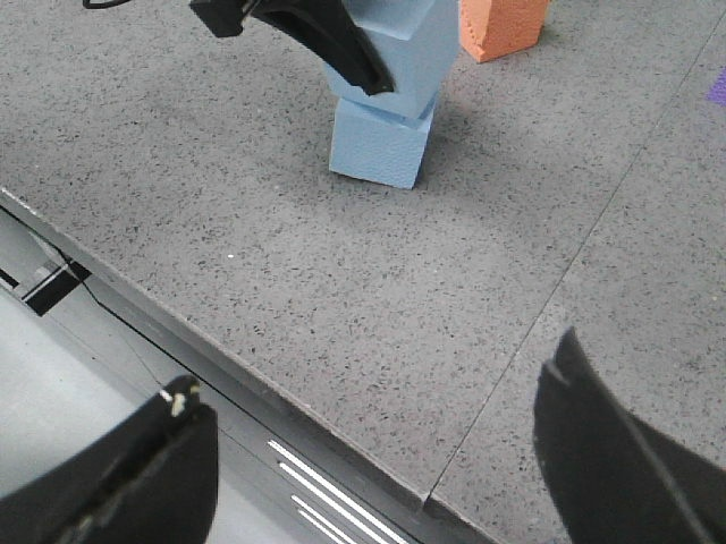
So how far away from us is the spot at 230,223 in this picture? Measure in cm. Return JSON. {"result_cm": 37.0}
Is it the case that the spot at 329,261 is closer to the camera than the spot at 491,156? Return JSON. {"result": true}
Estimate the distance from the camera to the spot at 339,308. Measure in cm. Return JSON. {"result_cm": 33.5}
How far do you reckon the spot at 396,209 is from the spot at 230,223? Measure in cm. Return JSON. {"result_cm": 11.1}
